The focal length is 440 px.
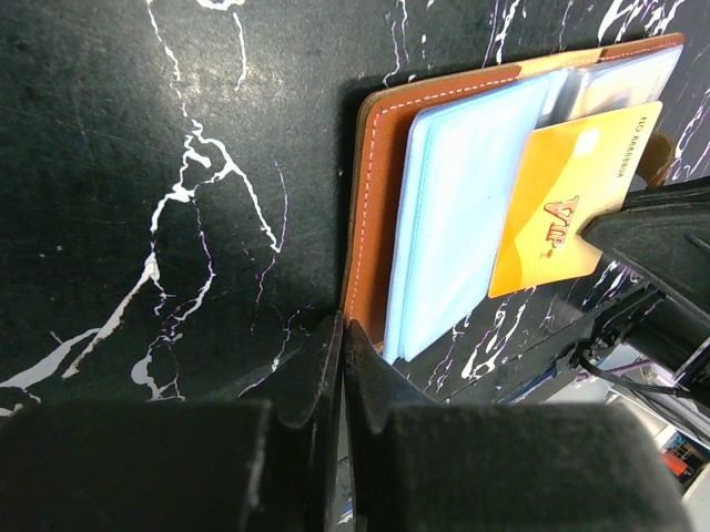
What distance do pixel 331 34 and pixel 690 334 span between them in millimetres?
464

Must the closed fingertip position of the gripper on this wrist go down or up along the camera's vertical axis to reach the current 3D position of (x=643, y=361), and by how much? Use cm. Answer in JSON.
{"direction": "down", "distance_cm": 8.6}

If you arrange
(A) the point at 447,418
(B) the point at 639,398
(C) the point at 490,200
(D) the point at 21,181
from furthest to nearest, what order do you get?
1. (B) the point at 639,398
2. (C) the point at 490,200
3. (D) the point at 21,181
4. (A) the point at 447,418

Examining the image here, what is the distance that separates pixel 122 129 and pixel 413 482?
0.252ft

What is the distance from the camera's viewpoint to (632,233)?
176mm

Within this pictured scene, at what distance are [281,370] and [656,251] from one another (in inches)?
6.54

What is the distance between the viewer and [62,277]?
8.7cm

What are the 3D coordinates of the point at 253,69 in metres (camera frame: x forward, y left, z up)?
(0.085, 0.018, 0.039)

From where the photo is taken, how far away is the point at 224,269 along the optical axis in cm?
10.9

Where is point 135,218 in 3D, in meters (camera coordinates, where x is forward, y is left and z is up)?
(0.089, 0.043, 0.010)

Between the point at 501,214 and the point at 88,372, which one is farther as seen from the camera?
the point at 501,214

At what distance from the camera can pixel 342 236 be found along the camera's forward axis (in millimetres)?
128

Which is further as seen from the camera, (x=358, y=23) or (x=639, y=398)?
(x=639, y=398)

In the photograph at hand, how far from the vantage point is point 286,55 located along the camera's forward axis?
8.8cm

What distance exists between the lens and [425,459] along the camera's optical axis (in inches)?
1.24

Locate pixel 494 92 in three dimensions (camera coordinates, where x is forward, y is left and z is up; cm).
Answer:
(11.8, -4.0, 4.8)

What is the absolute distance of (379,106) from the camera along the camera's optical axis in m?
0.101

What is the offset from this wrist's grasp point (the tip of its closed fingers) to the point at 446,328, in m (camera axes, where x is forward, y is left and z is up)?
(0.027, -0.042, -0.005)

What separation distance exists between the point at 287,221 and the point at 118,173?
42mm

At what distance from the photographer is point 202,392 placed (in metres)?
0.131

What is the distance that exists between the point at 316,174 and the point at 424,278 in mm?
53

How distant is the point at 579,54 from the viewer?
13.9 cm

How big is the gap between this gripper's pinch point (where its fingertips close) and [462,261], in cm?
4.8

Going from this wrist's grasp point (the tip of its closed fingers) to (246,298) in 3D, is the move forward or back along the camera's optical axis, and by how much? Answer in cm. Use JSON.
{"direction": "back", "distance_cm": 3.0}

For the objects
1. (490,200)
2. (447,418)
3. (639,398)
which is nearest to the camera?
(447,418)

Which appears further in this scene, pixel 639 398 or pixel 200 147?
pixel 639 398

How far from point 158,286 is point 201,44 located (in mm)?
53
